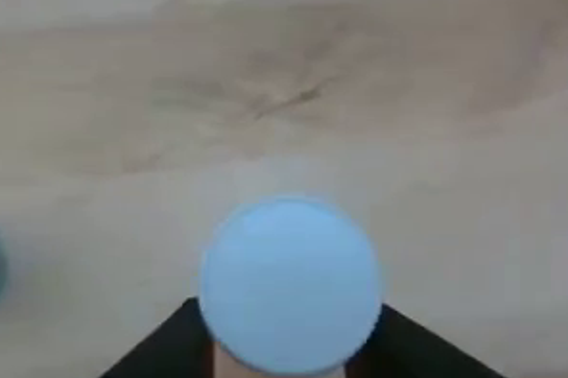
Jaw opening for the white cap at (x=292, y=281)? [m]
0.025 m.
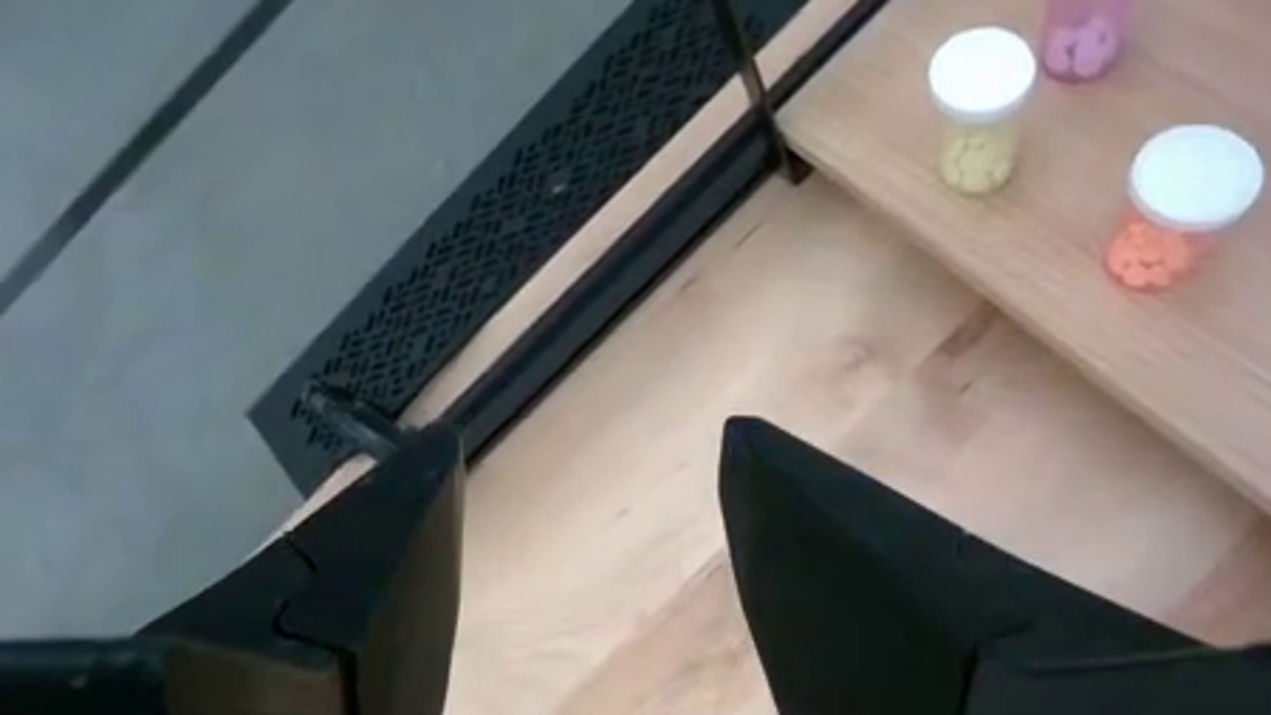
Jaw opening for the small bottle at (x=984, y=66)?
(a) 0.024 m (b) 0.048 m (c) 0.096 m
(a)
